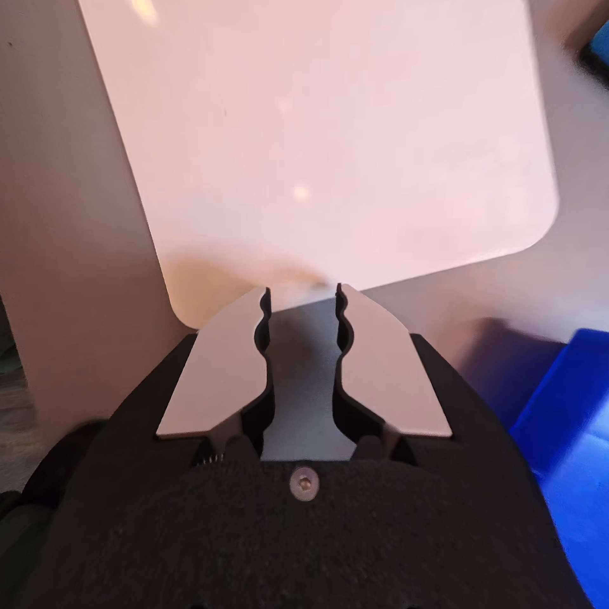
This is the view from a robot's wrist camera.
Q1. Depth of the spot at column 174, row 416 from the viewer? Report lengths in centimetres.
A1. 6.6 cm

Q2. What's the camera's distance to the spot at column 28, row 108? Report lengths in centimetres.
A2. 17.8 cm

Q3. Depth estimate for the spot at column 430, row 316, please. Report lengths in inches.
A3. 5.9 in

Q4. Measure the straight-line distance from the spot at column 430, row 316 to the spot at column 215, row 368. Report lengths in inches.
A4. 4.9 in

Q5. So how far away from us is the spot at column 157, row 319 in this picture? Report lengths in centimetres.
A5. 18.2 cm

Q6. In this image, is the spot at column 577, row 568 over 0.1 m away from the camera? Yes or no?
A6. Yes

